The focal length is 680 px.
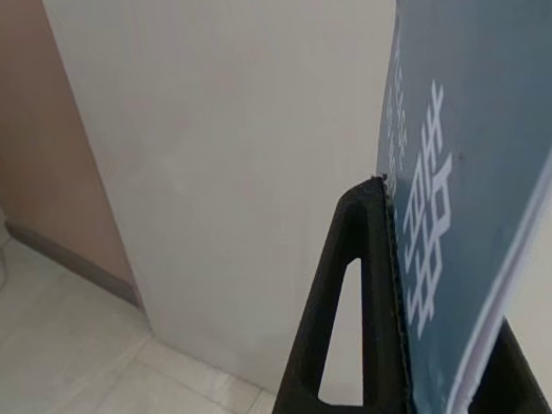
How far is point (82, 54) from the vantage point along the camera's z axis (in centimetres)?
61.2

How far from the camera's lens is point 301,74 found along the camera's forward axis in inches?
19.10

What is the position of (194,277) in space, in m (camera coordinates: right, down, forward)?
(-0.097, 0.087, 0.832)

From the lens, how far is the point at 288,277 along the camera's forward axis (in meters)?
0.717

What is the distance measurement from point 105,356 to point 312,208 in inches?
22.80

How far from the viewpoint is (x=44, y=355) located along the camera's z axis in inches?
41.61

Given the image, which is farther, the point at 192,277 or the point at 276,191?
the point at 192,277

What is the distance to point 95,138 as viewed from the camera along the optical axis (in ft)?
2.325

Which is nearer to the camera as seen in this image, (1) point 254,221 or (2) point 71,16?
(2) point 71,16

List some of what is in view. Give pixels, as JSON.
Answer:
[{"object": "card", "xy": [490, 69]}]

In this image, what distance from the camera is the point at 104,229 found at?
991 millimetres

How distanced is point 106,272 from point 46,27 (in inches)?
19.07

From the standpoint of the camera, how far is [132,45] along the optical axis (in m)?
0.566

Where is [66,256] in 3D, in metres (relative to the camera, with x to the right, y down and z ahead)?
(-0.338, 0.083, 1.133)

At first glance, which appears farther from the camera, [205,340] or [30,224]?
[30,224]

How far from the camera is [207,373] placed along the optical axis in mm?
1020

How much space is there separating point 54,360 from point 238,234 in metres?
0.504

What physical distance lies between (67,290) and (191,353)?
243 mm
